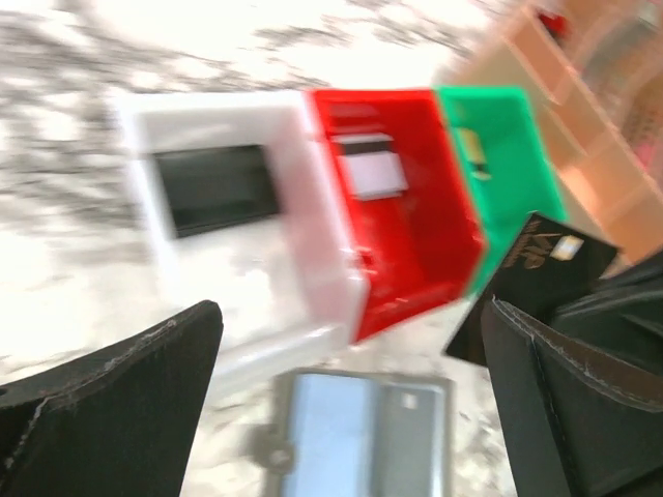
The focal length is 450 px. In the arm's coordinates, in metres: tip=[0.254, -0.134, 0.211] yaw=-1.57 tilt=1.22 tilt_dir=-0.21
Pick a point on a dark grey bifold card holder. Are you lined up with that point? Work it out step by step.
Dark grey bifold card holder: pixel (353, 442)
Going straight down, the gripper lands at: (217, 351)
Gap right in the image ≈ 0.110 m
Gap up in the image ≈ -0.066 m
Image right, in the arm's axes = (cos(yaw), sin(yaw)) = (cos(-1.57), sin(-1.57)) = (0.001, -1.000)
Image up, in the arm's axes = (-sin(yaw), cos(yaw)) = (1.000, 0.001)
Move = gap right × image right + gap up × image up = 0.110 × (0.001, -1.000) + (-0.066) × (1.000, 0.001) = (-0.066, -0.110) m
Target = tip + move = (0.254, -0.134) + (-0.066, -0.110) = (0.188, -0.244) m
Length of the move = √((-0.066)² + (-0.110)²) = 0.128 m
Lined up (within 0.02 m)? 0.128 ≥ 0.02, so no
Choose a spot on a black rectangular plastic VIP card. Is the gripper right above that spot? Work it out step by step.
Black rectangular plastic VIP card: pixel (558, 259)
Going straight down, the gripper lands at: (217, 351)
Gap right in the image ≈ 0.103 m
Gap up in the image ≈ 0.031 m
Image right, in the arm's axes = (cos(yaw), sin(yaw)) = (cos(-1.57), sin(-1.57)) = (0.001, -1.000)
Image up, in the arm's axes = (-sin(yaw), cos(yaw)) = (1.000, 0.001)
Move = gap right × image right + gap up × image up = 0.103 × (0.001, -1.000) + 0.031 × (1.000, 0.001) = (0.031, -0.103) m
Target = tip + move = (0.254, -0.134) + (0.031, -0.103) = (0.285, -0.237) m
Length of the move = √(0.031² + (-0.103)²) = 0.108 m
Lined up (within 0.02 m)? 0.108 ≥ 0.02, so no
